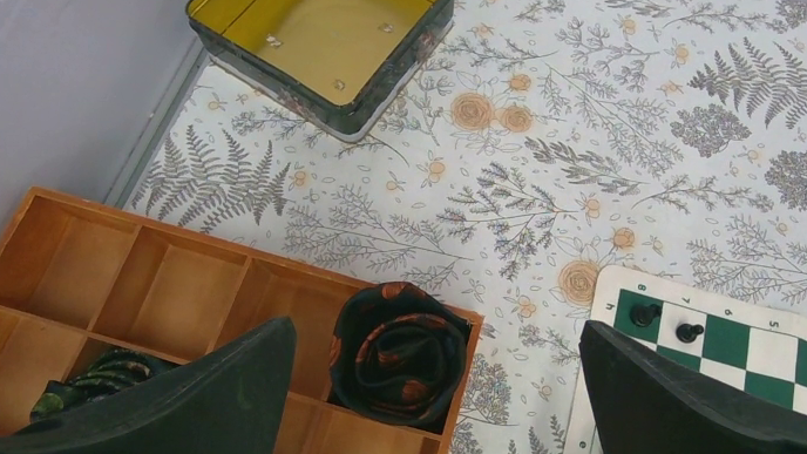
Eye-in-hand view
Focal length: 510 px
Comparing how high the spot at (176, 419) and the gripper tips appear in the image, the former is lower.
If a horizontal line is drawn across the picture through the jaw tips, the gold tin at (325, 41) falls above it.
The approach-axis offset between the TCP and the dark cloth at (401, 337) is 10.1 centimetres.
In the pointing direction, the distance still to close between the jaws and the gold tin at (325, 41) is 37.9 centimetres.
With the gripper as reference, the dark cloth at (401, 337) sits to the left.
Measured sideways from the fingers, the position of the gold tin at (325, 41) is 11.1 centimetres to the left.
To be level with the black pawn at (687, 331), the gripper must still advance 13.5 centimetres.
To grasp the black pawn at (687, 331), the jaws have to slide right.
